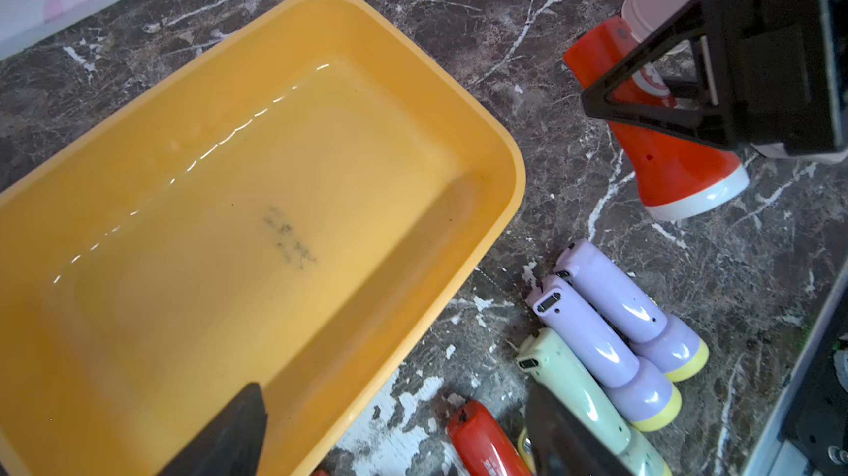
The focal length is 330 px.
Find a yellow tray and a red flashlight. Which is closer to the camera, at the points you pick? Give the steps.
Yellow tray: pixel (188, 301), depth ≈ 26.5 cm
Red flashlight: pixel (479, 440), depth ≈ 23.2 cm
Compare the depths: 23.2 < 26.5
Closer: red flashlight
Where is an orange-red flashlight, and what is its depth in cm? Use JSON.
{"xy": [670, 164], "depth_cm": 18.2}
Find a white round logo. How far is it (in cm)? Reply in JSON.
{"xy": [649, 76], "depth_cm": 18.4}
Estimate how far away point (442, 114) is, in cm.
29.5
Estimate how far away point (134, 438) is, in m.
0.232
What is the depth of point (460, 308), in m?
0.292
